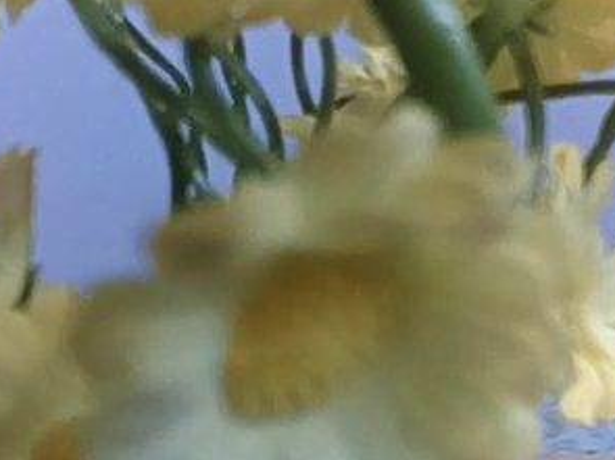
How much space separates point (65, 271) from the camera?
600mm

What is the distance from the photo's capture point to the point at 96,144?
595 millimetres

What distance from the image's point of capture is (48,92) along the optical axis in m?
0.548

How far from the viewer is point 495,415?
2.18 inches
